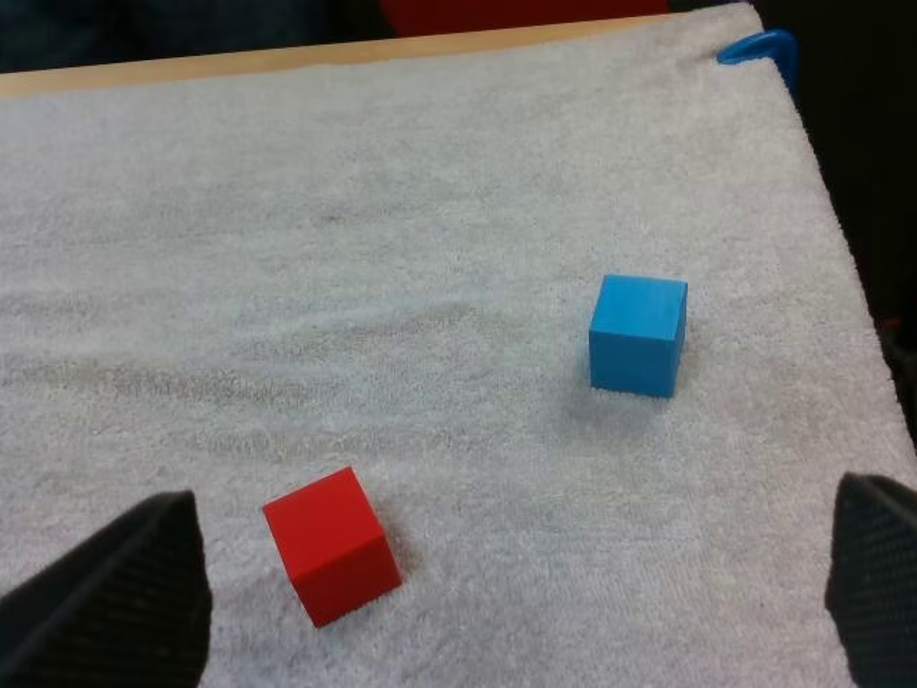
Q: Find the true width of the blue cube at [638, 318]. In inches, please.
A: Looks like 1.6 in.
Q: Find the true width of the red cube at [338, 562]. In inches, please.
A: Looks like 1.5 in.
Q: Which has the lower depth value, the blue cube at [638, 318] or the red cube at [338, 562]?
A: The nearer one is the red cube.
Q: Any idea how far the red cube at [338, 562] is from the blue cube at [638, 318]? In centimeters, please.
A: Close to 17.1 cm.
